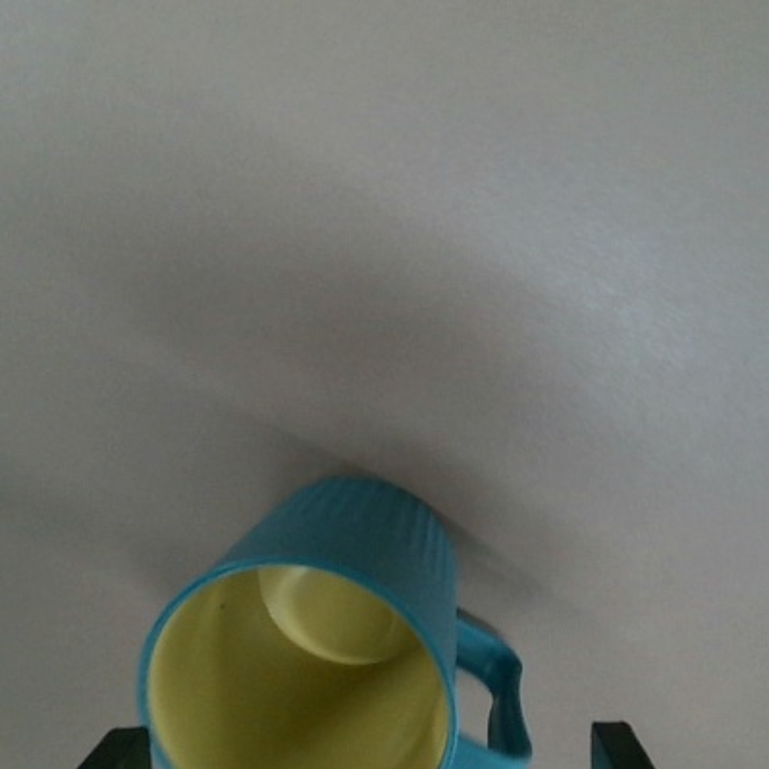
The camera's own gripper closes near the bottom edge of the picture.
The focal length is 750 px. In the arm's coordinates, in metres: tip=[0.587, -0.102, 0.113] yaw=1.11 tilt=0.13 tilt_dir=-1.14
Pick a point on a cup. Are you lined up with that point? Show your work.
Cup: pixel (297, 704)
Where the gripper would land: (413, 563)
Gap right in the image ≈ -0.038 m
Gap up in the image ≈ -0.040 m
Image right, in the arm's axes = (cos(yaw), sin(yaw)) = (cos(1.11), sin(1.11)) = (0.445, 0.896)
Image up, in the arm's axes = (-sin(yaw), cos(yaw)) = (-0.896, 0.445)
Move = gap right × image right + gap up × image up = -0.038 × (0.445, 0.896) + (-0.040) × (-0.896, 0.445) = (0.019, -0.052) m
Goal = tip + move = (0.587, -0.102) + (0.019, -0.052) = (0.606, -0.154) m
Distance to move = √(0.019² + (-0.052)²) = 0.055 m
Lined up (within 0.02 m)? 0.055 ≥ 0.02, so no
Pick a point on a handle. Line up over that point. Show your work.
Handle: pixel (496, 669)
Where the gripper would land: (413, 563)
Gap right in the image ≈ 0.030 m
Gap up in the image ≈ -0.038 m
Image right, in the arm's axes = (cos(yaw), sin(yaw)) = (cos(1.11), sin(1.11)) = (0.445, 0.896)
Image up, in the arm's axes = (-sin(yaw), cos(yaw)) = (-0.896, 0.445)
Move = gap right × image right + gap up × image up = 0.030 × (0.445, 0.896) + (-0.038) × (-0.896, 0.445) = (0.047, 0.010) m
Goal = tip + move = (0.587, -0.102) + (0.047, 0.010) = (0.634, -0.092) m
Distance to move = √(0.047² + 0.010²) = 0.048 m
Lined up already (within 0.02 m)? 0.048 ≥ 0.02, so no
